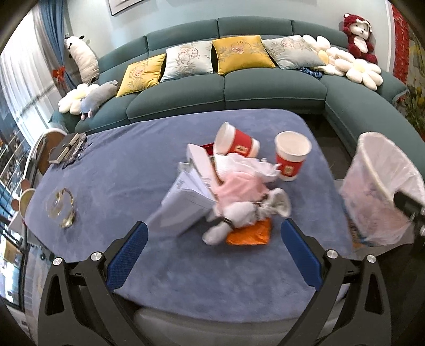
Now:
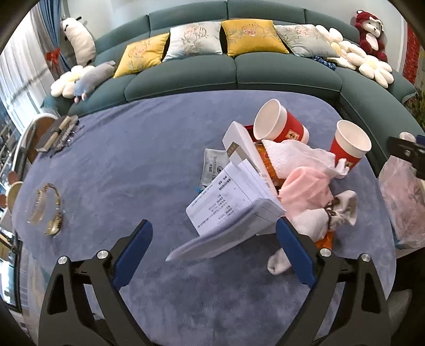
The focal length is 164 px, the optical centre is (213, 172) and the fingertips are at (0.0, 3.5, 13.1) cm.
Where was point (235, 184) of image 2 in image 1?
[185, 185]
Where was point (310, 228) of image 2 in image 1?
[235, 215]
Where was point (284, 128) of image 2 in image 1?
[232, 144]
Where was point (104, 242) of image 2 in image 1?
[107, 230]
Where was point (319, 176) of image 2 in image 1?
[247, 178]
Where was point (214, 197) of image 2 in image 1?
[174, 193]
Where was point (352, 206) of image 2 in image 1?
[284, 202]
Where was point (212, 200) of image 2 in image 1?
[174, 195]
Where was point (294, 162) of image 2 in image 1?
[232, 169]
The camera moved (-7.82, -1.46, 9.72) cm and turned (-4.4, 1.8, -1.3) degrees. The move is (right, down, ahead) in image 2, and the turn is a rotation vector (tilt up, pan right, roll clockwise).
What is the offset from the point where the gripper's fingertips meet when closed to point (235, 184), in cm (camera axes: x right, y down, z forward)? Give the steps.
Match in image 1: (185, 185)
Lens distortion: small
Without the rotation = (185, 185) rotated by (4.4, -1.8, 1.3) degrees = (180, 172)
Shift in x = 180 - 235 = -55 px
Pixels from centre = 180 - 213 = -33 px
Depth = (focal length · move right - pixels from centre · move ahead) / shift = (164 · (-7.82) - (-33) · 9.72) / (-55) = (-1282.48 - (-320.76)) / (-55) = -961.72 / (-55) = 17.5 cm
Right of the camera = (x - centre x) · depth / focal length = (235 - 213) · 17.5 / 164 = 2.3 cm
Down from the camera = (y - centre y) · depth / focal length = (184 - 172) · 17.5 / 164 = 1.3 cm
From the fingertips = (right, down, depth) - fingertips = (2.3, 1.3, 17.5) - (0.0, 3.5, 13.1) = (2.3, -2.2, 4.4) cm
Is that point where the fingertips would close? no
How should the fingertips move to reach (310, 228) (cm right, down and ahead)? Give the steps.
Match in image 1: (235, 215)
Lens distortion: too large to triangulate
Estimated depth ≈ 14.3 cm
Right of the camera ≈ 10.2 cm
Down from the camera ≈ 5.9 cm
From the fingertips = (right, down, depth) - fingertips = (10.2, 5.9, 14.3) - (0.0, 3.5, 13.1) = (10.2, 2.4, 1.2) cm
Is that point where the fingertips would close? no
